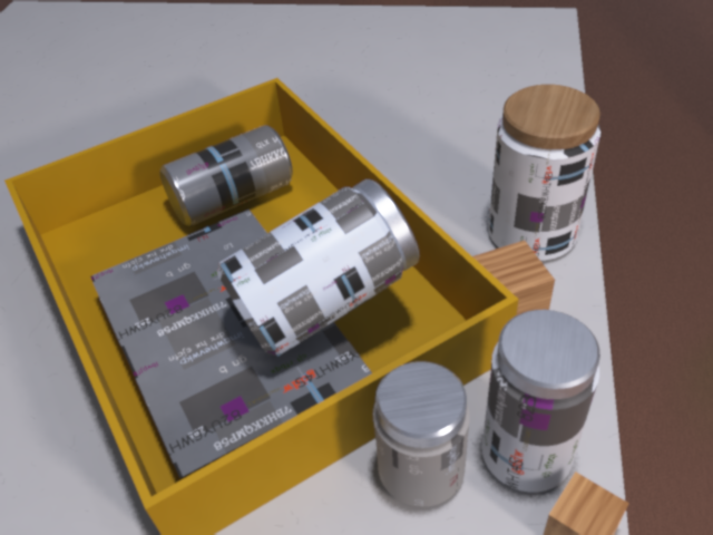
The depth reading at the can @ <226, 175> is 69.4 centimeters.
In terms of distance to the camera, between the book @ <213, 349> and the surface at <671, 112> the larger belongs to the surface at <671, 112>.
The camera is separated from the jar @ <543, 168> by 58.0 centimeters.
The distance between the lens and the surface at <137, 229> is 72.9 centimeters.
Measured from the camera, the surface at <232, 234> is 66.3 centimeters away.
